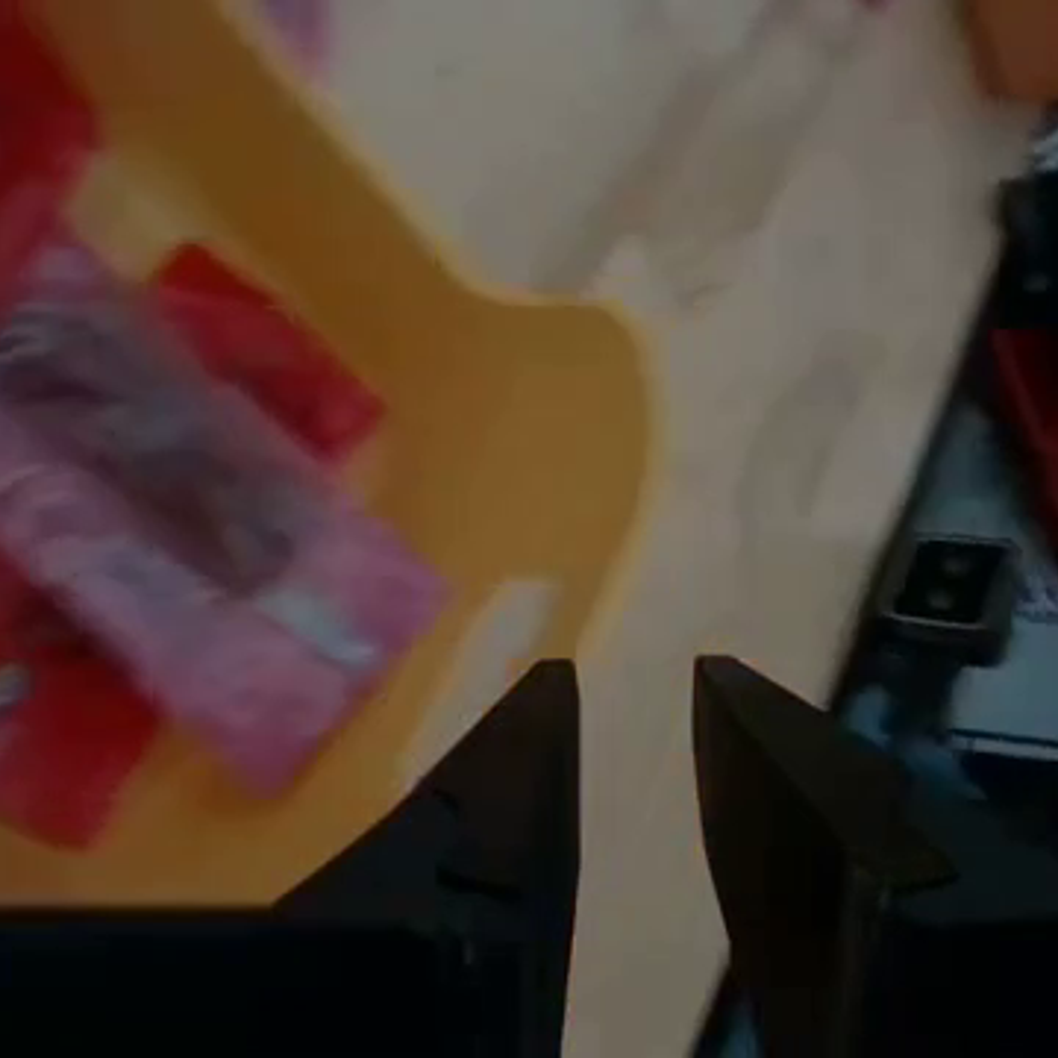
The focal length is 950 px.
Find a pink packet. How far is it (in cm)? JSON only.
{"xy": [154, 501], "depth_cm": 17.6}
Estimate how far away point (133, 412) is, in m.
0.176
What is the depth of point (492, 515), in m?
0.200
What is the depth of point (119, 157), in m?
0.183
